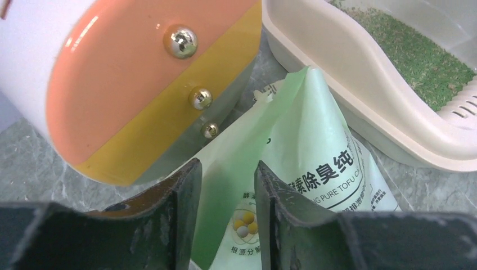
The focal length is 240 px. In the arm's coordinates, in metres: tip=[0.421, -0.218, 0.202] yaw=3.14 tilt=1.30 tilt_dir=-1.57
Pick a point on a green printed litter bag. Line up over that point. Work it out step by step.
Green printed litter bag: at (292, 133)
Going straight down, the gripper lands at: (229, 171)
Error right in the picture ≈ 0.041 m
Error up in the picture ≈ 0.021 m
Picture right, in the arm's axes = (cos(yaw), sin(yaw)) = (cos(3.14), sin(3.14)) = (-1.000, 0.002)
Picture up, in the arm's axes = (-sin(yaw), cos(yaw)) = (-0.002, -1.000)
Move = error right × picture right + error up × picture up = 0.041 × (-1.000, 0.002) + 0.021 × (-0.002, -1.000) = (-0.041, -0.021) m
Target = tip + move = (0.421, -0.218) + (-0.041, -0.021) = (0.380, -0.239) m
Length of the move = √((-0.041)² + (-0.021)²) = 0.046 m
Lined up to begin with (within 0.02 m)? 0.046 ≥ 0.02, so no
